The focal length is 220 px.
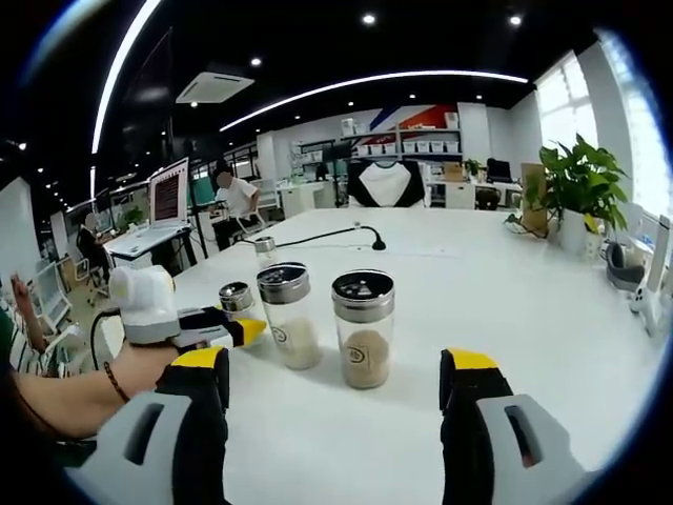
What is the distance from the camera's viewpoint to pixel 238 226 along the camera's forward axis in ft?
7.515

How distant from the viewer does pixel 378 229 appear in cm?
74.4

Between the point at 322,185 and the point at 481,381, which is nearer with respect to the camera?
the point at 481,381

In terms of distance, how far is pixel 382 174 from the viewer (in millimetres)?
1275

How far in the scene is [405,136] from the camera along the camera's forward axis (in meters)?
4.346

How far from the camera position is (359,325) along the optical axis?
169 millimetres

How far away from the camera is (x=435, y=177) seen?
2851 mm

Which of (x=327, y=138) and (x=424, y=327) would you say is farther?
(x=327, y=138)

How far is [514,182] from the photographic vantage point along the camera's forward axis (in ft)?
7.184

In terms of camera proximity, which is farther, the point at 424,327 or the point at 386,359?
the point at 424,327

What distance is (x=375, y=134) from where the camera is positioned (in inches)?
180.75

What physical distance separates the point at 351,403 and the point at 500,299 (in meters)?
0.296

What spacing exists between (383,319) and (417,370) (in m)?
0.106

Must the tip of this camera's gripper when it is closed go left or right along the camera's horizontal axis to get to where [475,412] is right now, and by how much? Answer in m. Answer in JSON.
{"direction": "right", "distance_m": 0.037}

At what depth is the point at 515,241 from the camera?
1.670 feet

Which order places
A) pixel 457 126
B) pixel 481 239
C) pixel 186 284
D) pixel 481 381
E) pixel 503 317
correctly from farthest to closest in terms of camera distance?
1. pixel 457 126
2. pixel 481 239
3. pixel 186 284
4. pixel 503 317
5. pixel 481 381

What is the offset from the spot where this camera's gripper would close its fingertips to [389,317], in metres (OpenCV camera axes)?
(0.035, -0.001, 0.048)

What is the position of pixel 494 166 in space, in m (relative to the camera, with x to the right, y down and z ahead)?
(2.224, -1.187, 2.318)

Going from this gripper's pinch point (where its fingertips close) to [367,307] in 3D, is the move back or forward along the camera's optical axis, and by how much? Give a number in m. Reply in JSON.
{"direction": "forward", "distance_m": 0.035}

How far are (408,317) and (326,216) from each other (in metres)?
0.800

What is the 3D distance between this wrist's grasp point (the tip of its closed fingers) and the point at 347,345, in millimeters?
62

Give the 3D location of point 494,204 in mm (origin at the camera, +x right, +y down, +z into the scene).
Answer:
(2483, -739, 2728)

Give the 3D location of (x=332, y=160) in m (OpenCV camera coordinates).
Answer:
(-0.028, -1.675, 3.810)

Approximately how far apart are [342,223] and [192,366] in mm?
821

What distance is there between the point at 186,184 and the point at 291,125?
5854mm

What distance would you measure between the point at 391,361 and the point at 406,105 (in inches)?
218.53

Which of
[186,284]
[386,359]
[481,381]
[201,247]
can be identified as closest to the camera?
[481,381]
